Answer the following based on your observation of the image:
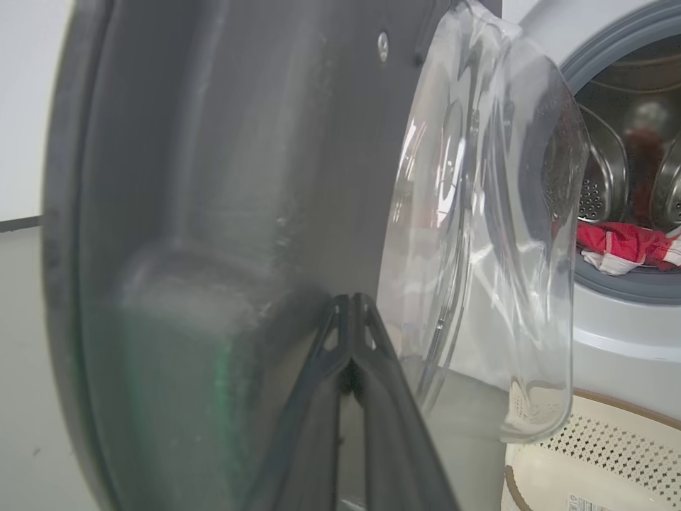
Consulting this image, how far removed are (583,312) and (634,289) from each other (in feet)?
0.233

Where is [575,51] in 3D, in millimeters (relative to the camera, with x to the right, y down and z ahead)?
(250, -217, 341)

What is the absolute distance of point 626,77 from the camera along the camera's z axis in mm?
581

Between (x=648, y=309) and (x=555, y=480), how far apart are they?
12.11 inches

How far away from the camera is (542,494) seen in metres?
0.508

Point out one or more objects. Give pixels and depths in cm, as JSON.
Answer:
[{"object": "clothes", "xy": [641, 245], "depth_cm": 45.1}]

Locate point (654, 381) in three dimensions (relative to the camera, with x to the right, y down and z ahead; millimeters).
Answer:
(438, 177, 450)

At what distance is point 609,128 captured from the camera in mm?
650

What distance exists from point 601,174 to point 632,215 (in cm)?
10.6

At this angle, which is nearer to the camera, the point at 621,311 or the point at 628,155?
the point at 621,311

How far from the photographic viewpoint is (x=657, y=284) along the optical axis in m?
0.417

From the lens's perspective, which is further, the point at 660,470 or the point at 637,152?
the point at 637,152

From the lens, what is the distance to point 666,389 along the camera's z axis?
0.445 meters

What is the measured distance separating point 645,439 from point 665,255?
279 millimetres

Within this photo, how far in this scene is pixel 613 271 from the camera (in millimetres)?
454

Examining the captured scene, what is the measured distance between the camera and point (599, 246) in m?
0.465

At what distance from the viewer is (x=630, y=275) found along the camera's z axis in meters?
0.448
